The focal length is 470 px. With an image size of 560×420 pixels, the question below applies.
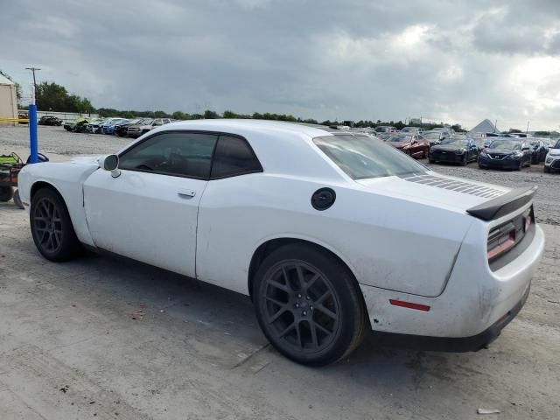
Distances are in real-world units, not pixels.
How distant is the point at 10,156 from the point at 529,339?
27.3 ft

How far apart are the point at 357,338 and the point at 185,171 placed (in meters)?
1.84

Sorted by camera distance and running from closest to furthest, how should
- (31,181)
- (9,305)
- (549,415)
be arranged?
(549,415) < (9,305) < (31,181)

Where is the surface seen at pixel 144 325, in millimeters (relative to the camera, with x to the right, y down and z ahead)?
(-1027, 881, 3549)

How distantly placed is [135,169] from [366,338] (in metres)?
2.42

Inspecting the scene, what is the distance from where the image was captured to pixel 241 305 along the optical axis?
4.03 meters

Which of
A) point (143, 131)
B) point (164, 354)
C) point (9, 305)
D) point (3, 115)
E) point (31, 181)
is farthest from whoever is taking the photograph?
point (3, 115)

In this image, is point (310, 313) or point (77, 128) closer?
point (310, 313)

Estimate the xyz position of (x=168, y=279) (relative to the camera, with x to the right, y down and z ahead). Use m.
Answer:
(-1.08, 0.67, 4.52)

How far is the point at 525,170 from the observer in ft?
72.0

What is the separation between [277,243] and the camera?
3.09 metres

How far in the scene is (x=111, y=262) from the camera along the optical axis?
4941mm

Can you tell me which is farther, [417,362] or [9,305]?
[9,305]

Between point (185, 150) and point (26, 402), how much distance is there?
2.06m

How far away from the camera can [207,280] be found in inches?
137

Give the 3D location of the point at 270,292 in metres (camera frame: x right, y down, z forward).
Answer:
(-0.06, 0.56, 3.14)

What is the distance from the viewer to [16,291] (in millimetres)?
4066

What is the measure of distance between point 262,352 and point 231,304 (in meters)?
0.88

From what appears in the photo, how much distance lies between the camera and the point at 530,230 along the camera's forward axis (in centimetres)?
337

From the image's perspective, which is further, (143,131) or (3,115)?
(3,115)

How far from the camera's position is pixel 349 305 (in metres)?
2.76

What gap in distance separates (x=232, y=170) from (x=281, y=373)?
4.76 ft

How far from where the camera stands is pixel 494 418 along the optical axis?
2.61 metres
